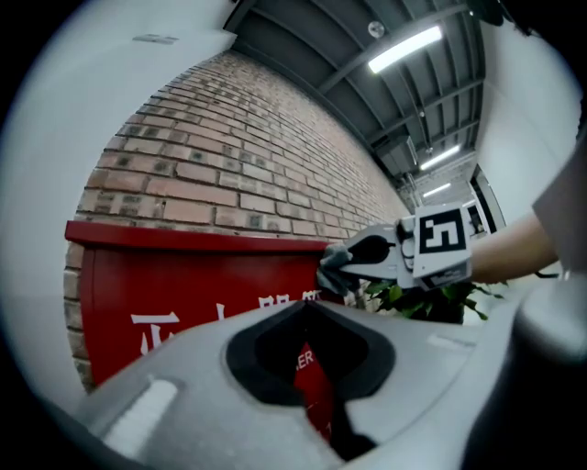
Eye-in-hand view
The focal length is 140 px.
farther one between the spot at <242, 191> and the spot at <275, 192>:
The spot at <275, 192>
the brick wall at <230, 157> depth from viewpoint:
0.390 meters
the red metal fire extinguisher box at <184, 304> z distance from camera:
0.091 meters
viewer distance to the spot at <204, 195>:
0.310 meters
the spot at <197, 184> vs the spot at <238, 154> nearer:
The spot at <197, 184>
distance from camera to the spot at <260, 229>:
0.390 meters
